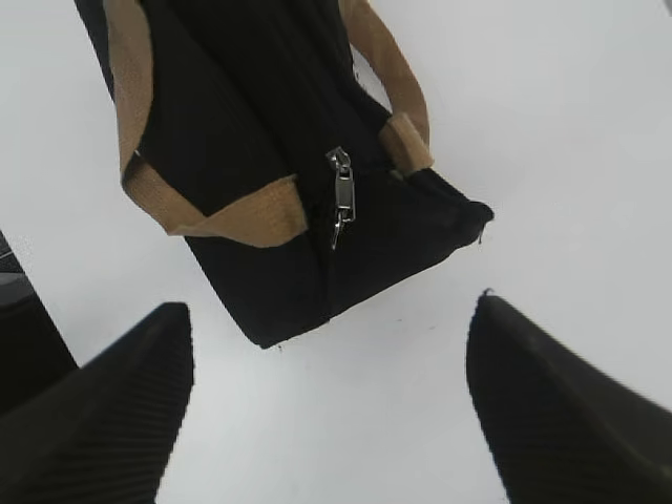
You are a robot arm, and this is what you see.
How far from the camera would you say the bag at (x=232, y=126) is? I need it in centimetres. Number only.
24.6

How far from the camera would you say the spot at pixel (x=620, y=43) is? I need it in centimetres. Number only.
43.7

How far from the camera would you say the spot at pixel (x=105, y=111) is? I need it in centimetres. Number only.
40.1

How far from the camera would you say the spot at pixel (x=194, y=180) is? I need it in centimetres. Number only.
27.0

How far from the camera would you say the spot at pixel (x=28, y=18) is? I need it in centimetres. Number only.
40.0

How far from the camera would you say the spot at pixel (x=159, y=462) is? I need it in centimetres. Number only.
10.1

